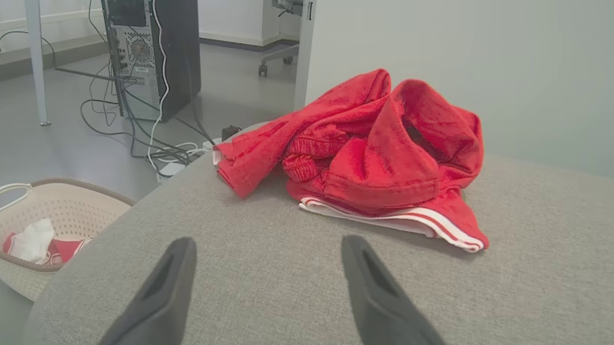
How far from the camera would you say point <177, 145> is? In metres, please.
1.392m
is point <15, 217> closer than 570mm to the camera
no
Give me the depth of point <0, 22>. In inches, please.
83.3in
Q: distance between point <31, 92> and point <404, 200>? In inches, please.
87.8in
